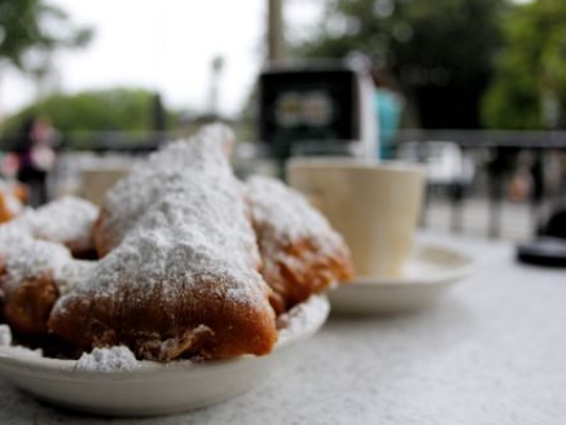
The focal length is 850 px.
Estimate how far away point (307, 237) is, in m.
0.413
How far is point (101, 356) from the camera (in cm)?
32.4
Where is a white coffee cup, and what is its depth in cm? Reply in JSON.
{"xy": [365, 206], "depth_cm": 53.7}
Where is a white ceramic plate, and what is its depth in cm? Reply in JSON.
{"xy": [144, 376], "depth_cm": 32.2}
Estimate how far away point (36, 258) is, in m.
0.380
